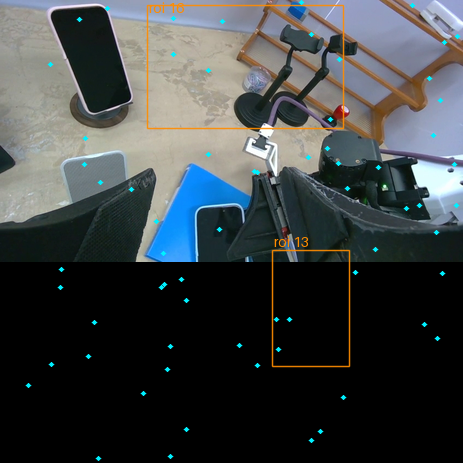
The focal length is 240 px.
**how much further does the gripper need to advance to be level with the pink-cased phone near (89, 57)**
The pink-cased phone near (89, 57): 221mm.

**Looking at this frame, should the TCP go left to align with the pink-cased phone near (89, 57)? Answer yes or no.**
Yes

